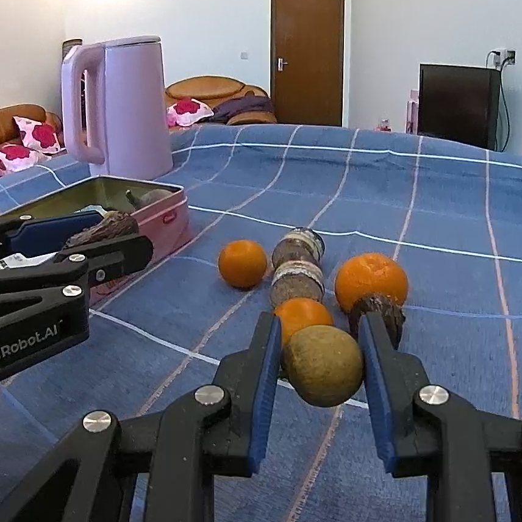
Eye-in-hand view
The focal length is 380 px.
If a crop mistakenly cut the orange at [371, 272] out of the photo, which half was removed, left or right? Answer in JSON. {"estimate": "right"}
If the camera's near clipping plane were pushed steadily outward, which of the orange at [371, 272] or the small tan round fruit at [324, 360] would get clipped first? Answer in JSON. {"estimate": "the small tan round fruit"}
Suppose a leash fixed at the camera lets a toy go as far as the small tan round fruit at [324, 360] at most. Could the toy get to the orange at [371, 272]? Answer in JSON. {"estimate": "no"}
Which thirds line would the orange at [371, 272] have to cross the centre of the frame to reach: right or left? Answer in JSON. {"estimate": "left"}
